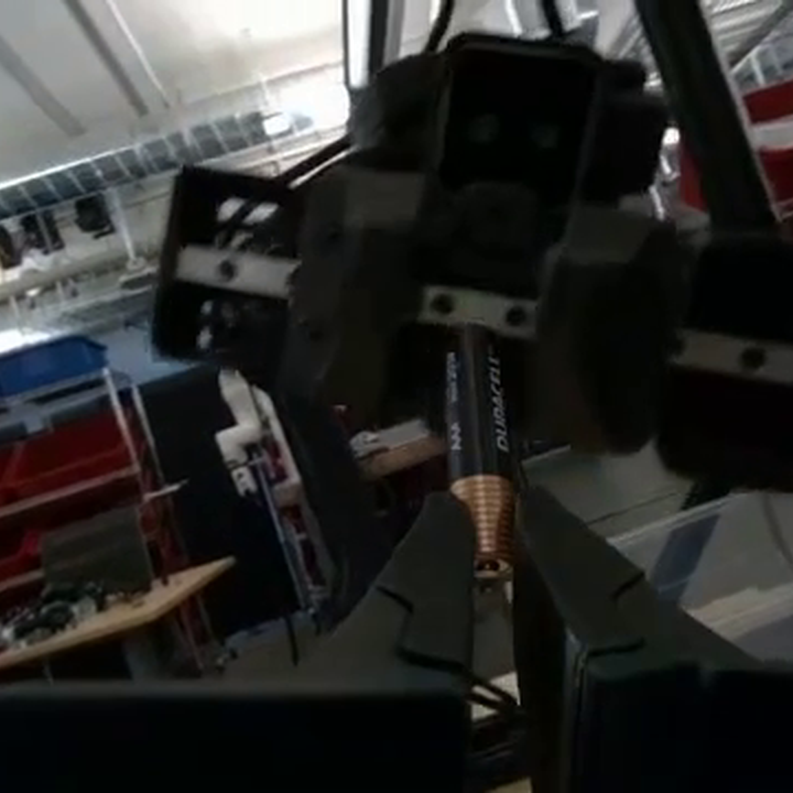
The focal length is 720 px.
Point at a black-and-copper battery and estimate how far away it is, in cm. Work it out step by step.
Pixel: (485, 406)
Edges: (447, 455), (515, 450)
Size in pixels = sqrt((515 - 447)^2 + (455 - 450)^2) = 68 px
Physical size: about 1.1 cm
Depth = focal length * physical size / size in pixels = 720 * 1.1 / 68 = 11.6 cm
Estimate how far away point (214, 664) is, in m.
3.160
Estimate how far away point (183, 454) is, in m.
3.391
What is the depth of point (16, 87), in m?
3.137
